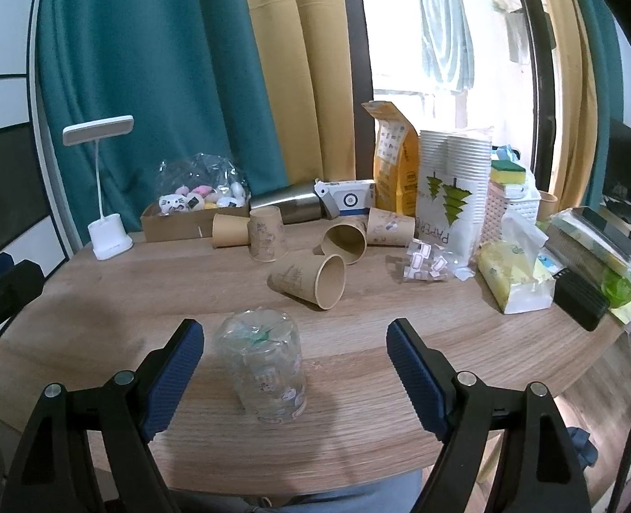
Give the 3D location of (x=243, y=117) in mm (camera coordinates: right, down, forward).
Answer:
(-151, -298, 532)

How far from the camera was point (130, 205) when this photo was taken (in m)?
0.604

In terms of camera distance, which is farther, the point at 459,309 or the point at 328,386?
the point at 459,309

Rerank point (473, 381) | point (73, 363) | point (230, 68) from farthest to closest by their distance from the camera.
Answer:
point (230, 68), point (73, 363), point (473, 381)

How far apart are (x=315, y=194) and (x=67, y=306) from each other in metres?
0.568

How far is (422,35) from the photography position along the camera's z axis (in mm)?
1211

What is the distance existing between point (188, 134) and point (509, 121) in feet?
5.753

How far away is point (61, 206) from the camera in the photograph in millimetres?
515

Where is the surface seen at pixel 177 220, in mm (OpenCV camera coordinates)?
(-303, -79, 557)

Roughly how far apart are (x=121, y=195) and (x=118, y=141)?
141mm

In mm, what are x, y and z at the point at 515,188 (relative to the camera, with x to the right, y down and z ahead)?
(328, -105, 355)

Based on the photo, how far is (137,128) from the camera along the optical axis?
1.725 feet

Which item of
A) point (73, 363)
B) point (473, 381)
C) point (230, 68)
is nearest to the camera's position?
point (473, 381)

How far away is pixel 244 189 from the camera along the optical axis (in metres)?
0.625

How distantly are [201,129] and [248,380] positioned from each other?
0.609 meters

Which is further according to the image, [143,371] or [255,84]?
[255,84]

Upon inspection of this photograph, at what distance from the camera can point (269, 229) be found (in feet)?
1.547

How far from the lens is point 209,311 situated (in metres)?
0.372

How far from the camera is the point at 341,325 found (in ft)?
1.130

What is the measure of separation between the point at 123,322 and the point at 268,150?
451 millimetres

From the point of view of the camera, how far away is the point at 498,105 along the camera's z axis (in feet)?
4.094

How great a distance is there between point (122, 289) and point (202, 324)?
0.209 meters

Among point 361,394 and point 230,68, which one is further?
point 230,68
